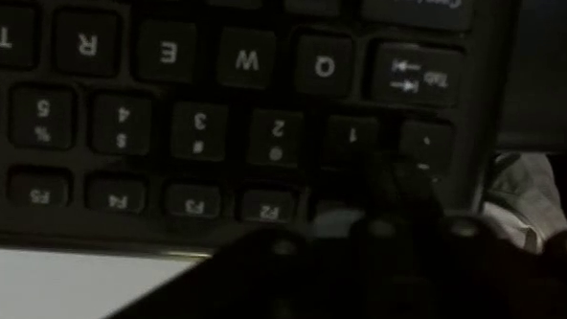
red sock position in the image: Not visible.
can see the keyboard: Yes.
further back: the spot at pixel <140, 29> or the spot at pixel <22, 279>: The spot at pixel <22, 279>.
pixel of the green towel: Can't see any green towel.
